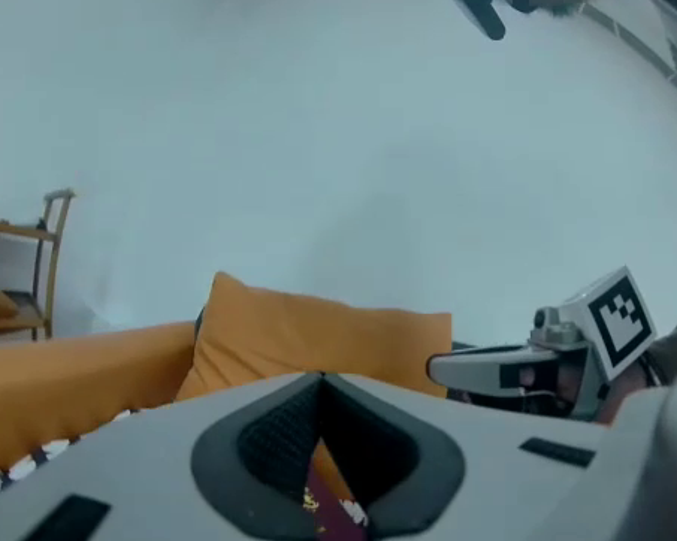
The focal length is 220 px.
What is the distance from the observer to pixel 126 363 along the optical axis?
29.8cm

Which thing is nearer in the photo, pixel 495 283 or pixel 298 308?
pixel 298 308

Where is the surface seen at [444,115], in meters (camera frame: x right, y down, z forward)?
(0.326, -0.458, 0.569)

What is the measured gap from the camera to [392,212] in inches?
22.74

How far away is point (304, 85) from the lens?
2.038ft

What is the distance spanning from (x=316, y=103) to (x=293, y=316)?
0.648 meters

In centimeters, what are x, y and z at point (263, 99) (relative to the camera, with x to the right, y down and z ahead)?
(-24.6, -59.1, 63.3)

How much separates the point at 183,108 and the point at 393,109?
31.10 inches

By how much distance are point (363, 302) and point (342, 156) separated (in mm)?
412

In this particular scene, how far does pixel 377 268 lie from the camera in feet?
1.890

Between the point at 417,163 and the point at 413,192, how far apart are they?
87 millimetres

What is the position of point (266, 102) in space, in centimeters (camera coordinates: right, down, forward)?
(-23.3, -57.4, 63.1)

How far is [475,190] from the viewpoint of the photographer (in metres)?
0.554

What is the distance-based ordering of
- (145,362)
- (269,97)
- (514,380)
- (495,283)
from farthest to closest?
(269,97) → (495,283) → (145,362) → (514,380)

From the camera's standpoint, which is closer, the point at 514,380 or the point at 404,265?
the point at 514,380

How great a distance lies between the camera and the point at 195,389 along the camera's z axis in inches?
14.85

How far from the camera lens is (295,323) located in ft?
1.409

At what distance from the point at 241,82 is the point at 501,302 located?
1.117 meters

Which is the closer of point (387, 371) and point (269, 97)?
point (387, 371)

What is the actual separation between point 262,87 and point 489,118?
0.763 metres

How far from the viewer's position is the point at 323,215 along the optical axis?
0.599 m

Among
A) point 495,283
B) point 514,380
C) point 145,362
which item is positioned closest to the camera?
point 514,380

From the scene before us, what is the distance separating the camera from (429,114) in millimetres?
574
